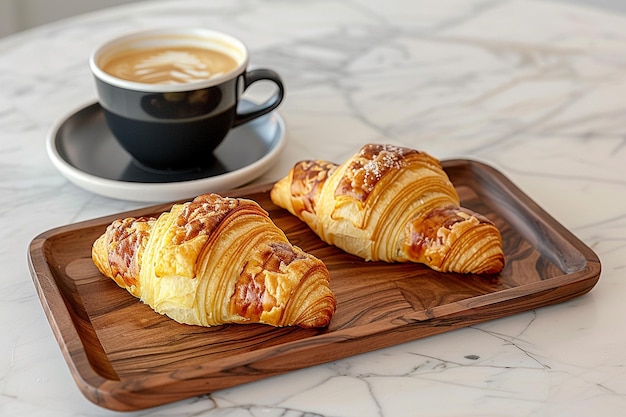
Between the wooden tray at (257,352) and the saucer at (142,184), the physically larger object is the wooden tray.
Edge to edge, the coffee cup at (177,93) spans 0.09 meters.
The coffee cup at (177,93) and the saucer at (142,184) sit about 0.06 meters from each other.
The estimate for the length of the glossy croissant crust at (216,266) is 0.13 meters.
The range from the camera to the coffee cup at (177,93) is 0.85 meters.
The distance from the camera to the glossy croissant crust at (216,266) is 0.73 meters.
